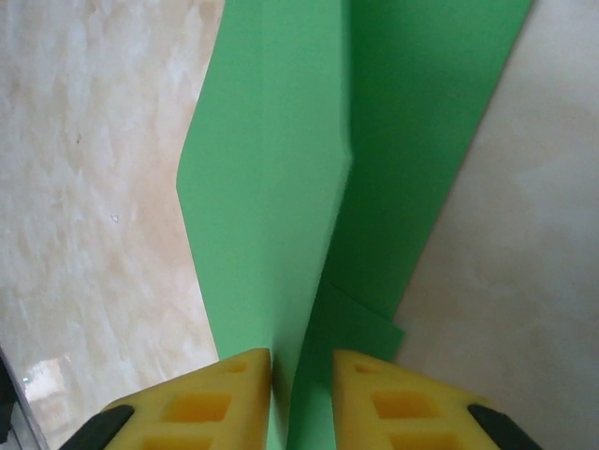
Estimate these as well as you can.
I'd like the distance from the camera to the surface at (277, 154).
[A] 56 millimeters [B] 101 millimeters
[B] 101 millimeters
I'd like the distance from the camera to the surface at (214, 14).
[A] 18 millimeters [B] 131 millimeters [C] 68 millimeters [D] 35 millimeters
[B] 131 millimeters
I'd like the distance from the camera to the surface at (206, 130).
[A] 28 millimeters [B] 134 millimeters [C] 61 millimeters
[B] 134 millimeters
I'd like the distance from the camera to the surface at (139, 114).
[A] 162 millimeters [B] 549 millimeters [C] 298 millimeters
[A] 162 millimeters
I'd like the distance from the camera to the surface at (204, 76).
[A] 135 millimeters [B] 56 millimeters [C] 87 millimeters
[A] 135 millimeters
